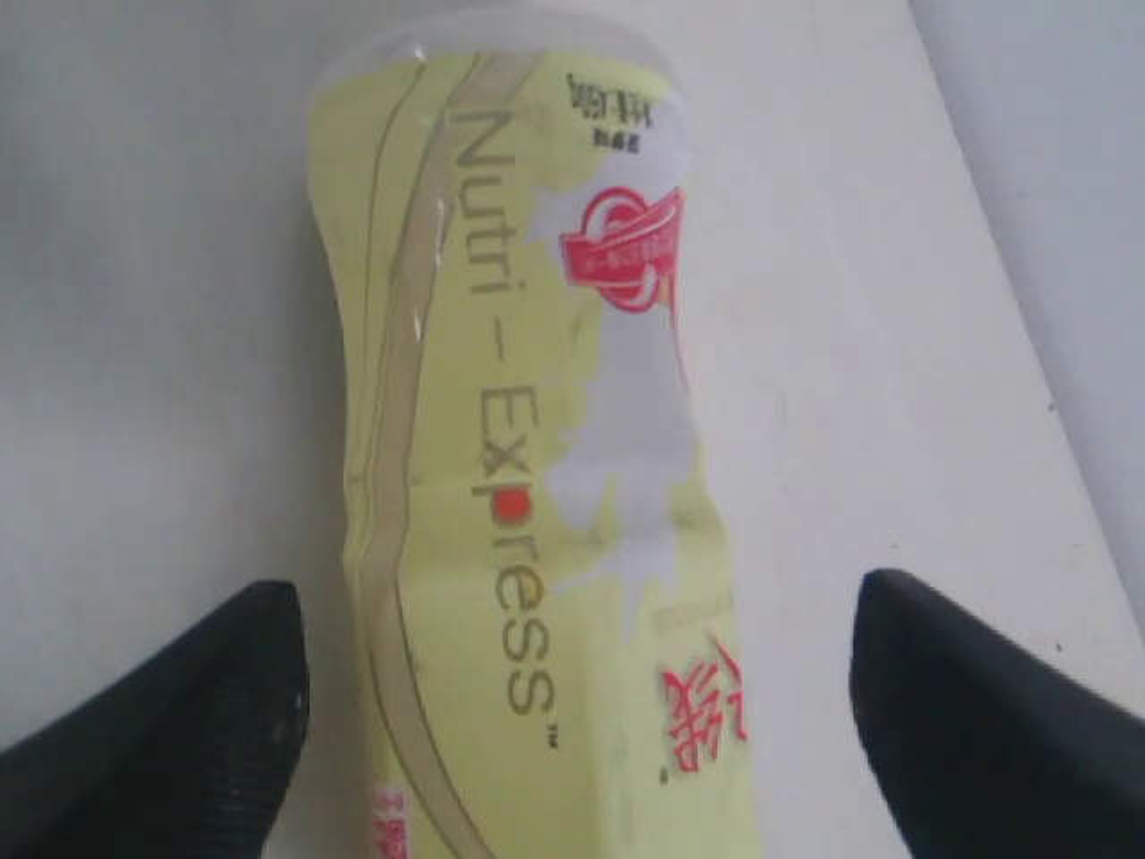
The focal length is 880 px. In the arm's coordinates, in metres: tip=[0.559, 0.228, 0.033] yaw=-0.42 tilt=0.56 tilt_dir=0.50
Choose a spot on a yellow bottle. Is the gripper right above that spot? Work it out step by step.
Yellow bottle: at (521, 450)
Where the gripper would land: (581, 642)
Gap right in the image ≈ -0.007 m
Gap up in the image ≈ 0.026 m
Image right, in the arm's axes = (cos(yaw), sin(yaw)) = (cos(-0.42), sin(-0.42)) = (0.913, -0.408)
Image up, in the arm's axes = (-sin(yaw), cos(yaw)) = (0.408, 0.913)
Move = gap right × image right + gap up × image up = -0.007 × (0.913, -0.408) + 0.026 × (0.408, 0.913) = (0.004, 0.027) m
Goal = tip + move = (0.559, 0.228) + (0.004, 0.027) = (0.563, 0.255) m
Length of the move = √(0.004² + 0.027²) = 0.027 m
Lined up (within 0.02 m)? 0.027 ≥ 0.02, so no
